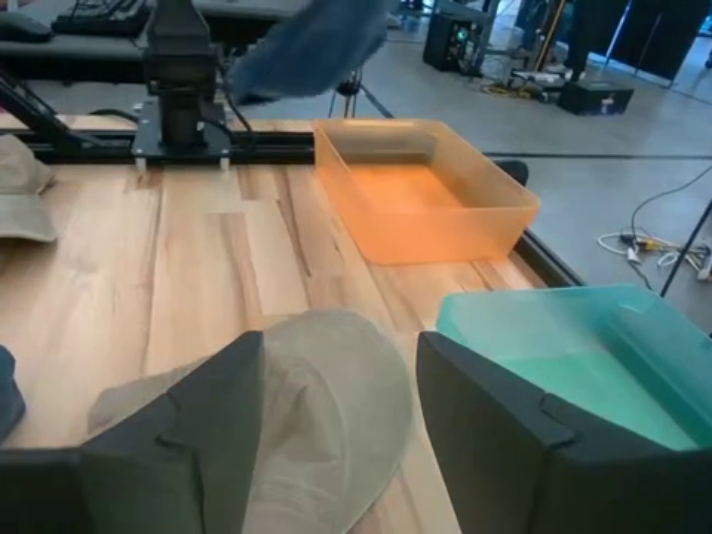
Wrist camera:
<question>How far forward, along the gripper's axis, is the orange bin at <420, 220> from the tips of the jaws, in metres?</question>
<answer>Measured along the approach axis, the fingertips are short of the orange bin at <420, 220> by 0.349 m.</answer>
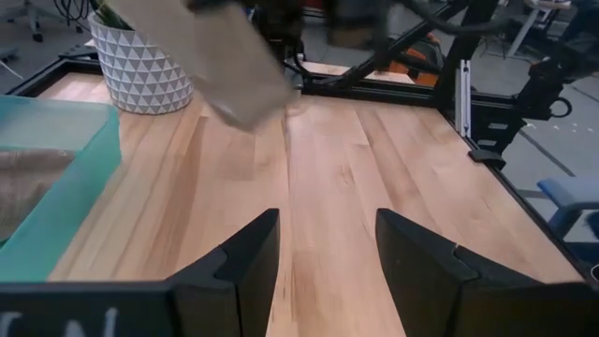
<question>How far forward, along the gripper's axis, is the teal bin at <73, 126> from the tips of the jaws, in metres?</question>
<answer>Measured along the approach axis, the fingertips are short of the teal bin at <73, 126> by 0.257 m.</answer>
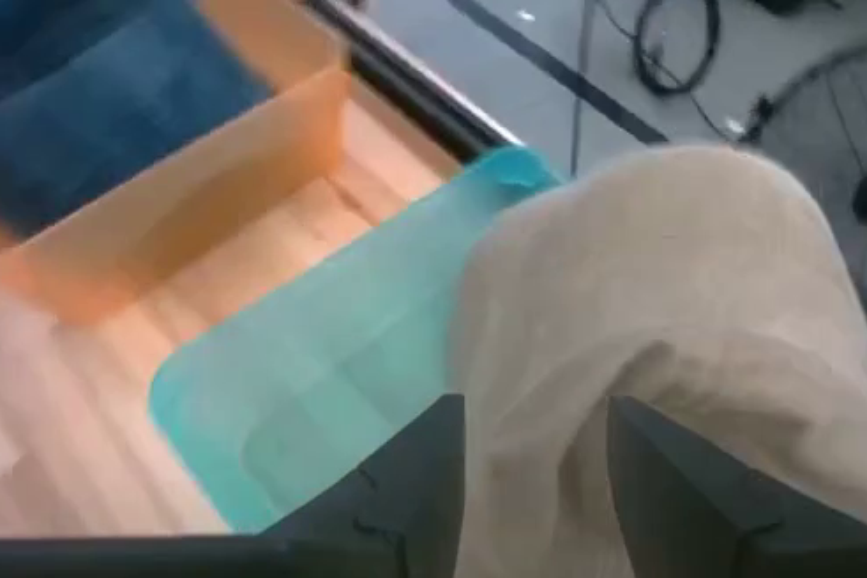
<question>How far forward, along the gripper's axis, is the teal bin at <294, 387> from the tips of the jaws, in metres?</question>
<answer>Measured along the approach axis, the fingertips are short of the teal bin at <294, 387> by 0.139 m.</answer>
